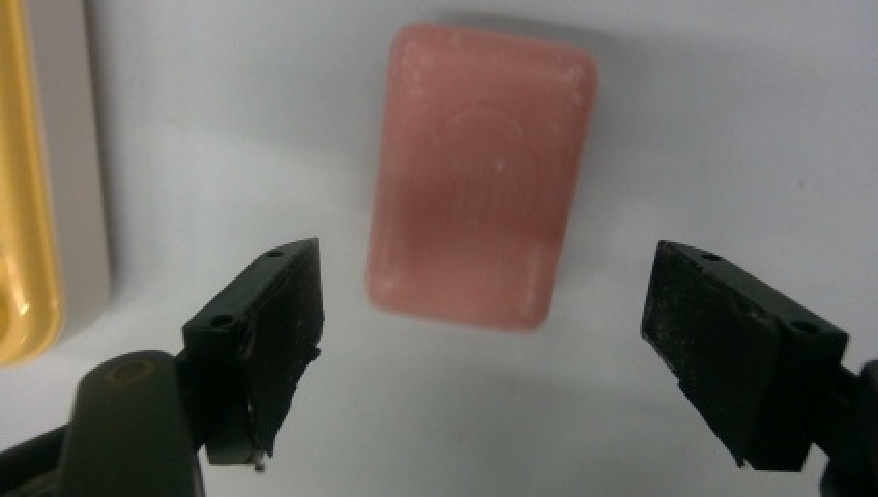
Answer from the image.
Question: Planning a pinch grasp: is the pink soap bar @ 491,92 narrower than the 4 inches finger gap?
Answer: yes

